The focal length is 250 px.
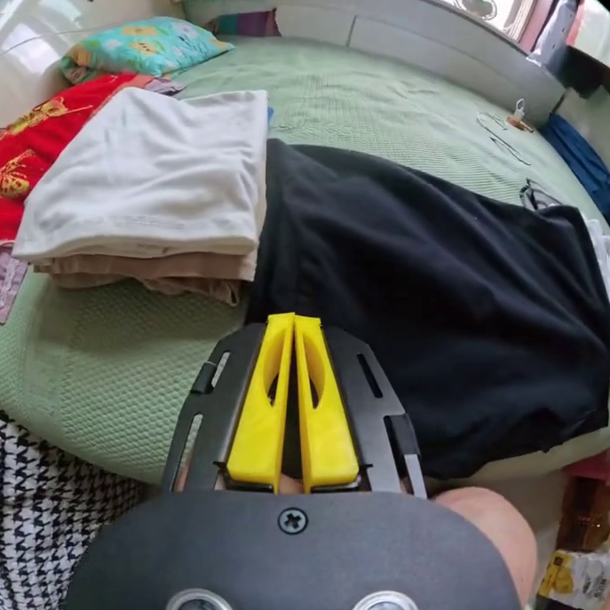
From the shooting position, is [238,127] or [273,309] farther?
[238,127]

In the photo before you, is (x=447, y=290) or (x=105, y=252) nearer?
(x=105, y=252)

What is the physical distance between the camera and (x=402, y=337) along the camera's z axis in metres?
0.25

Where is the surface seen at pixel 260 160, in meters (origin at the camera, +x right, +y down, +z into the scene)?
(-0.048, -0.162, 0.252)

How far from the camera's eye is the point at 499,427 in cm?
21.8

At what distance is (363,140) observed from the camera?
1.305 ft

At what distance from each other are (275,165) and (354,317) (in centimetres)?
21.0

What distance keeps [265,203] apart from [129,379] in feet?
0.77

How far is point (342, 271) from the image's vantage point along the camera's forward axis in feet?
0.82

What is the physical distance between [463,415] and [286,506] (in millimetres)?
266

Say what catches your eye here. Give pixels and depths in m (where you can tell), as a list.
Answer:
- bed (365, 91)
- black short sleeve (436, 290): 0.270 m

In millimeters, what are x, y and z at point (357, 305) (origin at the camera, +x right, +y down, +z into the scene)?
(52, 0, 247)

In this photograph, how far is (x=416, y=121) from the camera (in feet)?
1.63

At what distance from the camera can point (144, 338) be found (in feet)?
0.76

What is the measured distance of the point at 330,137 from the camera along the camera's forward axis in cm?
38.8

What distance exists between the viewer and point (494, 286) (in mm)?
299

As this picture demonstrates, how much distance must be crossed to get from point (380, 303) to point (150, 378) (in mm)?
250

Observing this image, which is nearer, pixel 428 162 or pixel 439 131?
pixel 428 162
